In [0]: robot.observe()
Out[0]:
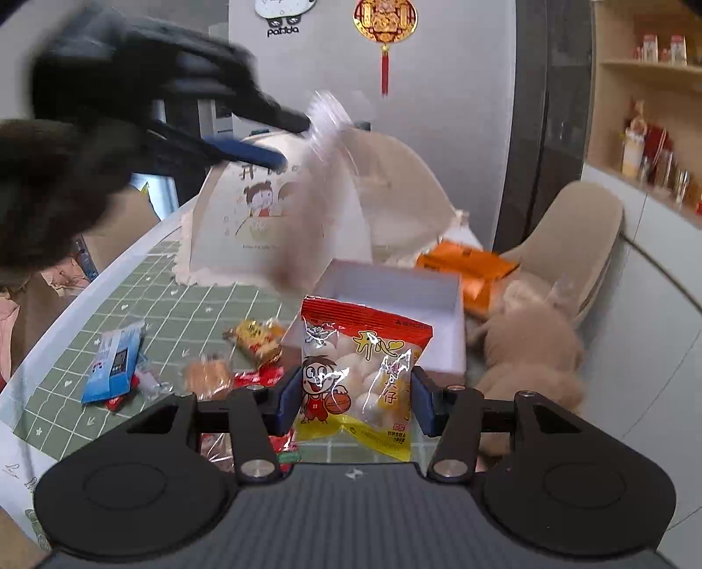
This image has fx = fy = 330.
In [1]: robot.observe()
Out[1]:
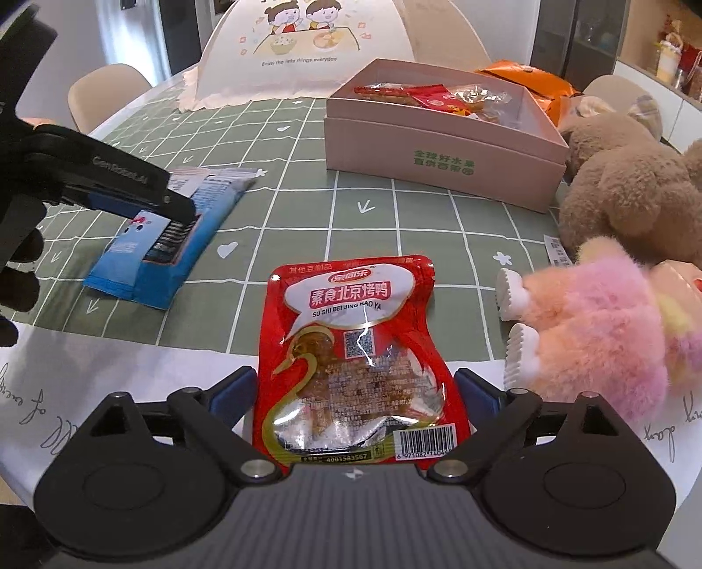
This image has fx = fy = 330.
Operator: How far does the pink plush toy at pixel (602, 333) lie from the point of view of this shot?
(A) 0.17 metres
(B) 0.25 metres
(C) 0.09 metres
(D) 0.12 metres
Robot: (D) 0.12 metres
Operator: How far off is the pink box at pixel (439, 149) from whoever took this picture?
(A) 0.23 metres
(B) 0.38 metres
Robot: (A) 0.23 metres
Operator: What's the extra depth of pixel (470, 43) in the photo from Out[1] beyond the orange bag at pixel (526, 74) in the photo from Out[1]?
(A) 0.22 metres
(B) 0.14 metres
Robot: (A) 0.22 metres
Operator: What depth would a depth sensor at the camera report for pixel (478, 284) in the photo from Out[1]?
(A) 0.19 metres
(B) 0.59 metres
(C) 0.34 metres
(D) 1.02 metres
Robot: (A) 0.19 metres
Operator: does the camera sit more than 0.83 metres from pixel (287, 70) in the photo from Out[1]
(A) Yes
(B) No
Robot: (B) No
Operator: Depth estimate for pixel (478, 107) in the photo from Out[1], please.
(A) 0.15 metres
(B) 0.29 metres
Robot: (B) 0.29 metres
